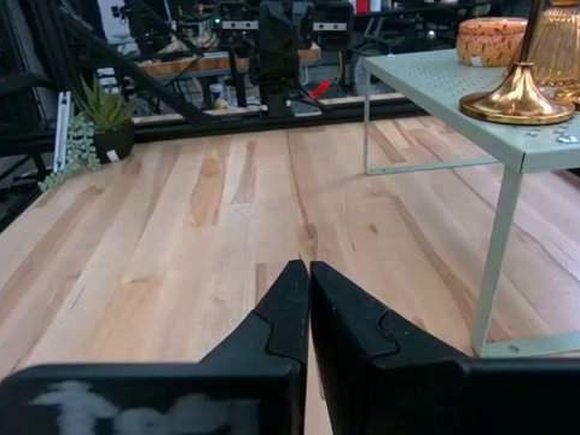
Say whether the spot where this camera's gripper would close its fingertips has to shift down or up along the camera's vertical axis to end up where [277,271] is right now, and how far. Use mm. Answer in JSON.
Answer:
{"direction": "down", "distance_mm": 32}

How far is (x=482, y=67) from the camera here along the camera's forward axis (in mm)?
386

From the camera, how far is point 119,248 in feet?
1.402

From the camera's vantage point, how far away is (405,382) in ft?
0.170

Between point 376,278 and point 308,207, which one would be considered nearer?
point 376,278

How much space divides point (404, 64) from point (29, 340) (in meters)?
0.440

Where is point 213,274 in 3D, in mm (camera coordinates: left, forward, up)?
(74, 376, -55)

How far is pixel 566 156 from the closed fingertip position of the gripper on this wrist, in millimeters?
173

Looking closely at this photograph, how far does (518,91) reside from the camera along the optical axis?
25.1cm

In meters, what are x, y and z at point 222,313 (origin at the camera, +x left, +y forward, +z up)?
(0.057, 0.329, -0.081)

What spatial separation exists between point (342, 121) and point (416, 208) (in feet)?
1.127

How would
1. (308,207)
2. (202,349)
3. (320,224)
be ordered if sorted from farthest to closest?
(308,207) → (320,224) → (202,349)

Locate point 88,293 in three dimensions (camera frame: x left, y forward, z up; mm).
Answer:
(190, 364, -71)

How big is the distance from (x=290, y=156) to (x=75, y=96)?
382 millimetres

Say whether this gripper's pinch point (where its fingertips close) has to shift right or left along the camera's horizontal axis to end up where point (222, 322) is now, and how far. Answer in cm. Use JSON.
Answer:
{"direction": "left", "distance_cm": 6.2}

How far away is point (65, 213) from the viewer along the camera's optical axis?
508mm

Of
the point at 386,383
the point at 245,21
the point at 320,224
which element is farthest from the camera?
the point at 245,21

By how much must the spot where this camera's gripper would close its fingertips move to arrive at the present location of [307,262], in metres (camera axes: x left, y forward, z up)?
(-0.010, 0.274, -0.025)

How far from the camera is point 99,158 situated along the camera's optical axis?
2.092 ft

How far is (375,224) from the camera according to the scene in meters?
0.434

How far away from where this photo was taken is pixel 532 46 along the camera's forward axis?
257 millimetres

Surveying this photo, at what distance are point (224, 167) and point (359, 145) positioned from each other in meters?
0.220

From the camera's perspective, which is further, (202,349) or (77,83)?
(77,83)

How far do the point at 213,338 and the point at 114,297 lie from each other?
11.4 cm

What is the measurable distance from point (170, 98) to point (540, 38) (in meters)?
0.597

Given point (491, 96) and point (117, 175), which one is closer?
point (491, 96)

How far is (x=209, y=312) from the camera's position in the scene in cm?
33.2
